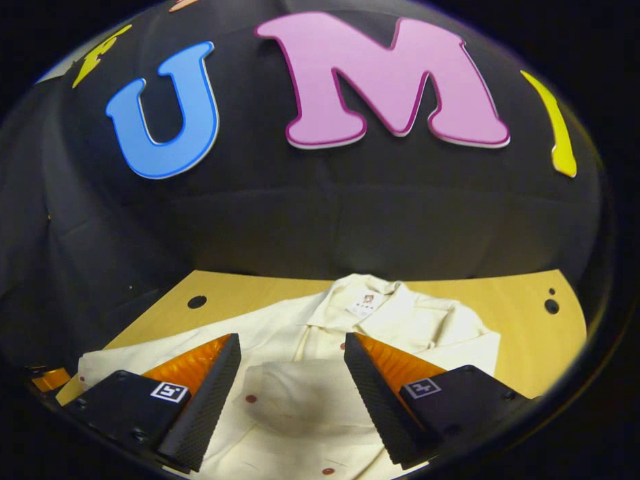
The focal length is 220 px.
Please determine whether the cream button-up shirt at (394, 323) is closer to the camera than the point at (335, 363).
no

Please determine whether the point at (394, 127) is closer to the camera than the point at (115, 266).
yes

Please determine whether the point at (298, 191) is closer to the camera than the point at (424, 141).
no

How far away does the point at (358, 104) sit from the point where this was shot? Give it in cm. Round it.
25 cm

